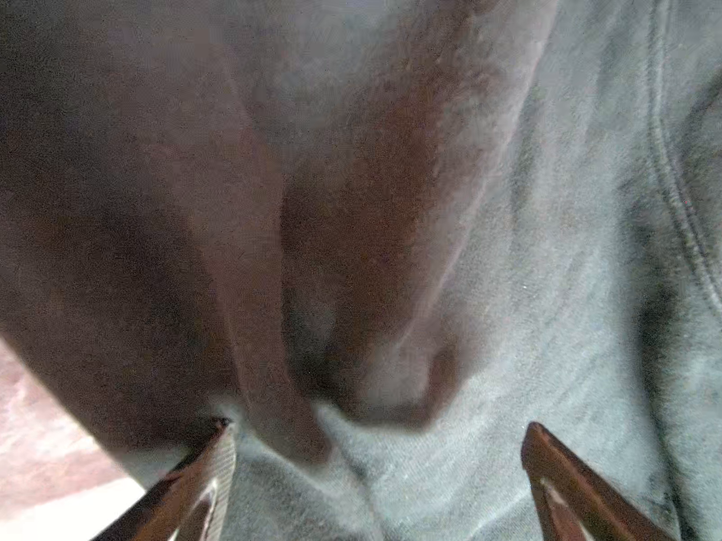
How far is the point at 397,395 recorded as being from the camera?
0.382ft

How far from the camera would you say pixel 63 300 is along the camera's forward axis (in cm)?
8.1

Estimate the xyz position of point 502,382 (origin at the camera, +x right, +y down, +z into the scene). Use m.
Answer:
(0.059, 0.043, 0.122)

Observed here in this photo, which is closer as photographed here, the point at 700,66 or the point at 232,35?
the point at 232,35

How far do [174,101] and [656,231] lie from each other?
0.16 metres

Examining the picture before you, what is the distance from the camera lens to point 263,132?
8.4 cm

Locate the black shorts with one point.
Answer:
(465, 235)

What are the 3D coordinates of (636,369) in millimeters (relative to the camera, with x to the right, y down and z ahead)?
(119, 40, 124)

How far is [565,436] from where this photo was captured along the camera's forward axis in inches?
5.21

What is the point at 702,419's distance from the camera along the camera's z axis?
12.1 cm

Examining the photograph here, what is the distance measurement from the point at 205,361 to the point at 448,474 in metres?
0.11

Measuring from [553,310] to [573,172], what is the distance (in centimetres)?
4.8

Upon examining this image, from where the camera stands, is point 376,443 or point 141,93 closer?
point 141,93

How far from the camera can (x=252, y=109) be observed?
0.08 m

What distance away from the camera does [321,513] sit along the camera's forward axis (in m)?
0.12

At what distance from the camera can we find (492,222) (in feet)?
0.34

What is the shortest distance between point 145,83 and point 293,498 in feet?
0.42
